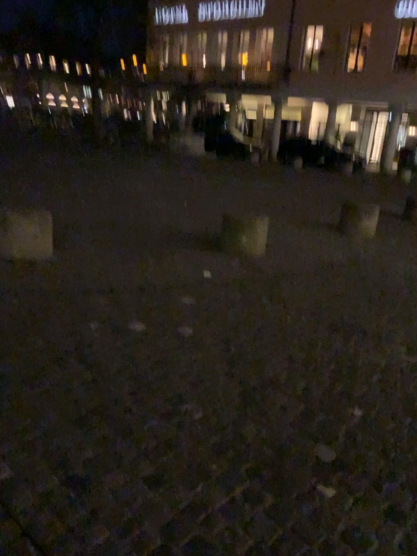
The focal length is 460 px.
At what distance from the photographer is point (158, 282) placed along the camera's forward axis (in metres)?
3.57

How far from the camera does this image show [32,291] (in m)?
3.19

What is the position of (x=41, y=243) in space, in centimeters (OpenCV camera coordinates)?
(-144, -25, 399)

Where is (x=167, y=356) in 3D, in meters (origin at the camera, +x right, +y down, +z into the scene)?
(-0.22, 0.45, 2.48)

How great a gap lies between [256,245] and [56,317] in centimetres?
234

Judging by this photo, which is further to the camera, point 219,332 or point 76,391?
point 219,332

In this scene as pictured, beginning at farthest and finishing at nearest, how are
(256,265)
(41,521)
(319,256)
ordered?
(319,256), (256,265), (41,521)

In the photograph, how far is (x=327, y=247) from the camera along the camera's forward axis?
16.3 ft

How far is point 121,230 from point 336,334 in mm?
2721

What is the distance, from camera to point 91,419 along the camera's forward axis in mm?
1925

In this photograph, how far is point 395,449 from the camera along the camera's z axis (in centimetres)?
186

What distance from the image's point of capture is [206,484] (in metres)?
1.63

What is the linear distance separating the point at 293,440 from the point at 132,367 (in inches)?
35.1

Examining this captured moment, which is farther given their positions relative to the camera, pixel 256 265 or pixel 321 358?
pixel 256 265

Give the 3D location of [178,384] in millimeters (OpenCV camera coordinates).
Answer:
(-143, 542, 2221)

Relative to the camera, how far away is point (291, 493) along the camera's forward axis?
5.31ft

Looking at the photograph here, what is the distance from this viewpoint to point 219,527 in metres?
1.46

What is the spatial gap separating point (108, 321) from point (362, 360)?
151 centimetres

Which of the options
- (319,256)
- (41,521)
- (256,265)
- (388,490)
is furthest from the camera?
(319,256)

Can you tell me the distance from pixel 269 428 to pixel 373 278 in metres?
2.53

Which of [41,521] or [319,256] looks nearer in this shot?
[41,521]

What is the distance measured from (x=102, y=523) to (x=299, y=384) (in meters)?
1.19

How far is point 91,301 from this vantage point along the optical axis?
122 inches
